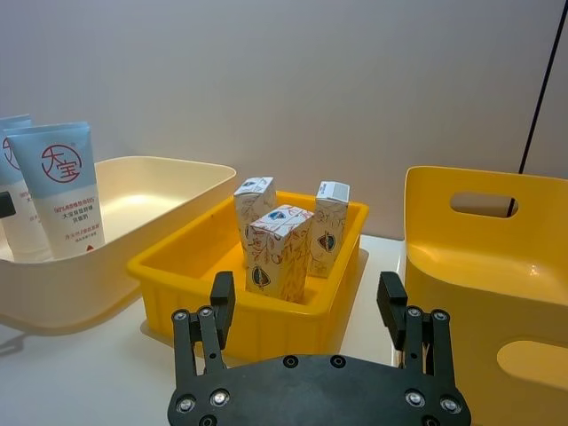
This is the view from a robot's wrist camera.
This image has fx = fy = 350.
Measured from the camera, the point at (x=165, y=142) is 60.9 cm away.
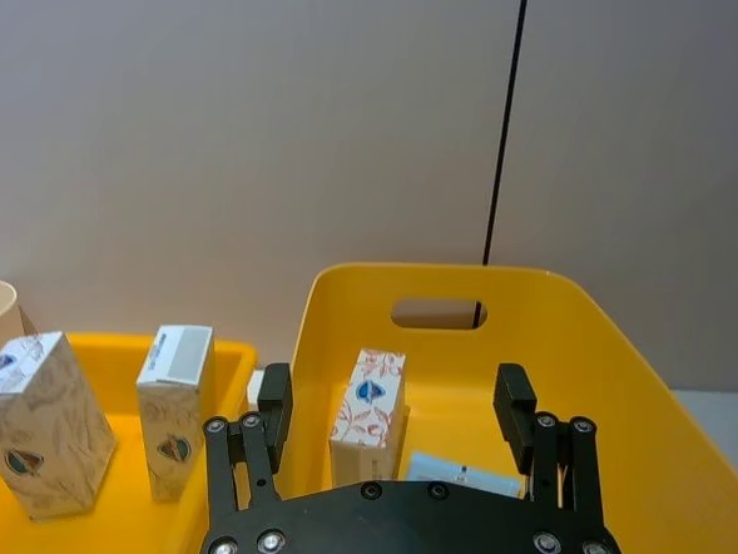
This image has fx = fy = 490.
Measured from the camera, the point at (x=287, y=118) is 35.7 cm away.
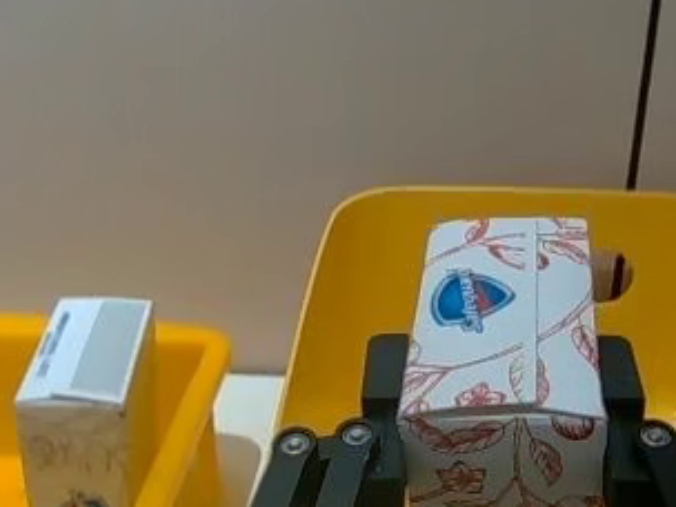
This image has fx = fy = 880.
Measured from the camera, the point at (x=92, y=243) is 45.1 cm away.
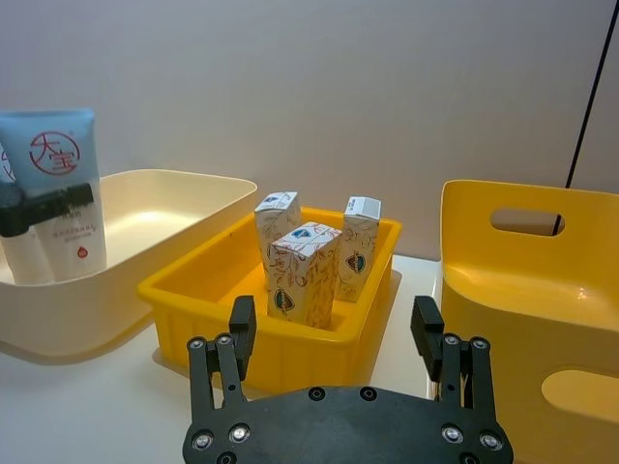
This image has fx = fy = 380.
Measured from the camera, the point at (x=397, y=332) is 37.3 cm away.
